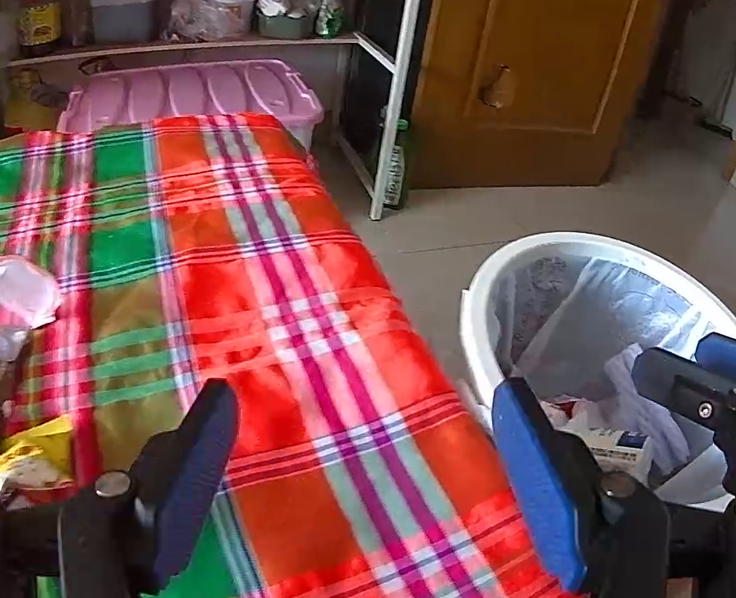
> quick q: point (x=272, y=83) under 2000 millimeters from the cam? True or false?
True.
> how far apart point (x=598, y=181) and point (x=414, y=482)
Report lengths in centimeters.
About 163.0 centimeters.
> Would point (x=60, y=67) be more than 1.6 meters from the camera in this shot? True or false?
False.
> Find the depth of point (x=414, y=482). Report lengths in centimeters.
About 20.0 centimeters.
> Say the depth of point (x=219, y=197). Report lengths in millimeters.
About 326 millimeters.
